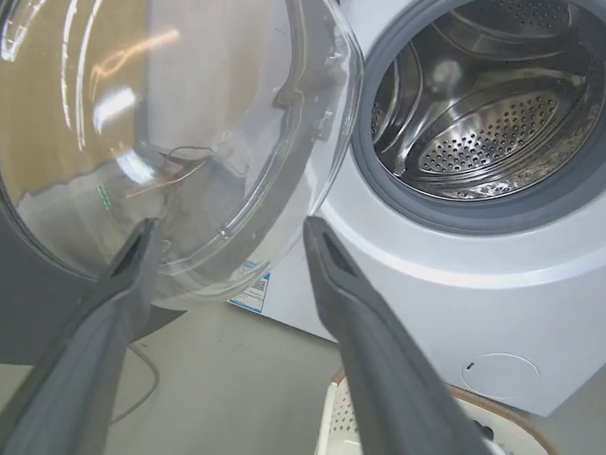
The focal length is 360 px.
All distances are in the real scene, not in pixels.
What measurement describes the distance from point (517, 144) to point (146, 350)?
2.761 ft

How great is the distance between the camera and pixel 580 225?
52.2cm

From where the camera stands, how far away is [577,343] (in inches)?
23.35

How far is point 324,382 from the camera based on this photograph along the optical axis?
66.1 centimetres

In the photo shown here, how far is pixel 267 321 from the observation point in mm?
748

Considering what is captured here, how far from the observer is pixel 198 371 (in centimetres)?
62.0

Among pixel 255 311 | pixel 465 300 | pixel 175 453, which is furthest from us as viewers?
pixel 255 311

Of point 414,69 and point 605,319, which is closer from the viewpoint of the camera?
point 605,319

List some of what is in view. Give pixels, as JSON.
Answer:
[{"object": "bowl", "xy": [142, 99]}]

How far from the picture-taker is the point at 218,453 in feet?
1.710

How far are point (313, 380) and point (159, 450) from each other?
0.279 meters

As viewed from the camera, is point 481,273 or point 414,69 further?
point 414,69

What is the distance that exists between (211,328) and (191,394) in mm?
140

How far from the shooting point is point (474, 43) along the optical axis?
28.92 inches

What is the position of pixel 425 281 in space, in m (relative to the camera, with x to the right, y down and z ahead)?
(0.183, 0.083, 0.593)

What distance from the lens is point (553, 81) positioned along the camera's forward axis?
2.450ft

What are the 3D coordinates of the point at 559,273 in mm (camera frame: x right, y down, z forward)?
(349, 63, 548)

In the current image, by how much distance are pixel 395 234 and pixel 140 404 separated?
1.592 feet
